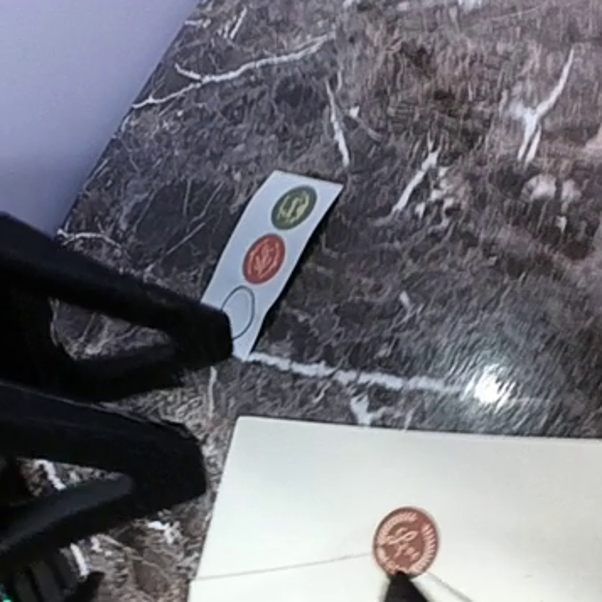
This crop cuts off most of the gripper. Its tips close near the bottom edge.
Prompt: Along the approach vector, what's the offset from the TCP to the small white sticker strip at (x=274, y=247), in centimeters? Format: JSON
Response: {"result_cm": 25.8}

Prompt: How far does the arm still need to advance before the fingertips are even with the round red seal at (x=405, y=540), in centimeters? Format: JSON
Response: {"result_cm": 9.1}

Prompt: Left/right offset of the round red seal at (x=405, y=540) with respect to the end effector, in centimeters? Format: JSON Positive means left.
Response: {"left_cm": -6.4}

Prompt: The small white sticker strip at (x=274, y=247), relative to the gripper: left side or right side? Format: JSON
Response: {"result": "right"}

